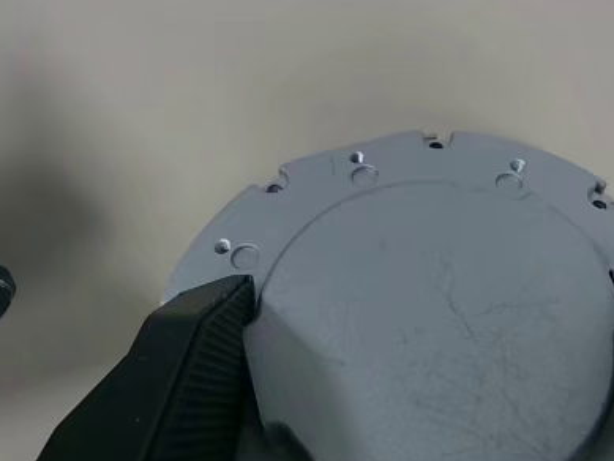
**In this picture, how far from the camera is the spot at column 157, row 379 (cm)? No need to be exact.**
7 cm

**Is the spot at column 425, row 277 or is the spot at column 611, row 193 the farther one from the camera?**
the spot at column 611, row 193

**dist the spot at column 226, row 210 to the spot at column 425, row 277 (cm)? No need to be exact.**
4 cm

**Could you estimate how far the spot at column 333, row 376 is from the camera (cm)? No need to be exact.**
9 cm

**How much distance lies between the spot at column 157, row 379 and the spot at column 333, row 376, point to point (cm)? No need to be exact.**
3 cm

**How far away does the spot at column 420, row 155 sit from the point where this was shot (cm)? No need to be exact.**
11 cm

